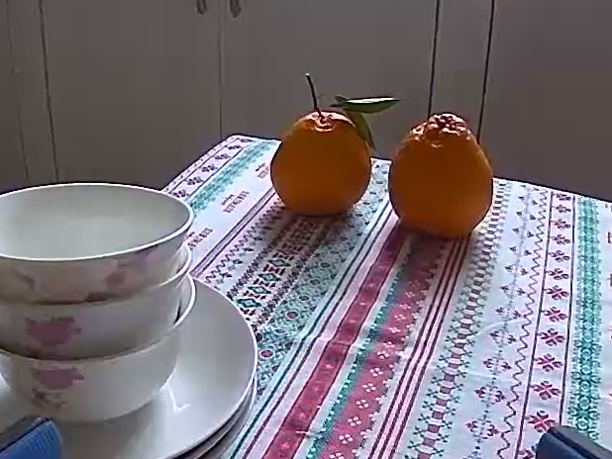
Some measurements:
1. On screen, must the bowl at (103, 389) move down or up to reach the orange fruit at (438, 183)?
up
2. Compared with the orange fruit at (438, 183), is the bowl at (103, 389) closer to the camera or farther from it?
closer
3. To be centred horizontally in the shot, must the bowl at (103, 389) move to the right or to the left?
right
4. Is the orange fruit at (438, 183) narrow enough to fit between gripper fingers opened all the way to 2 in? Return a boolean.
false
